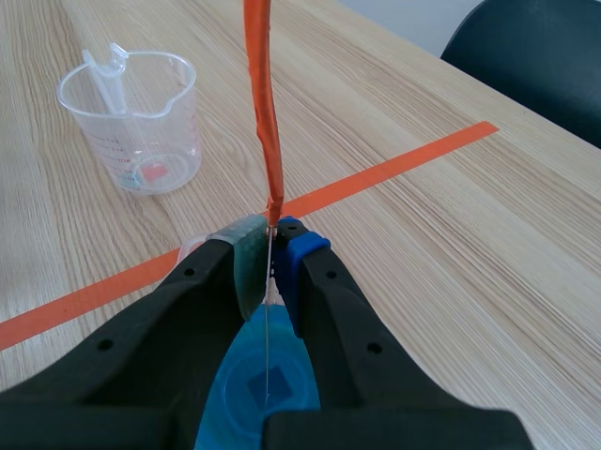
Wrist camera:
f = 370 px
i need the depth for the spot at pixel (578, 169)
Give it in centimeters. About 34.9 cm.
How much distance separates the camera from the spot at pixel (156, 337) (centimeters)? About 6.9 cm.
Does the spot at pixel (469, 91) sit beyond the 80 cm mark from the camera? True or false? False.
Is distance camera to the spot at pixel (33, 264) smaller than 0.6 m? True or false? True.
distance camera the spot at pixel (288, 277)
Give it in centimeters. About 10.7 cm.
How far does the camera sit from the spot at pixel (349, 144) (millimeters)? About 363 mm.
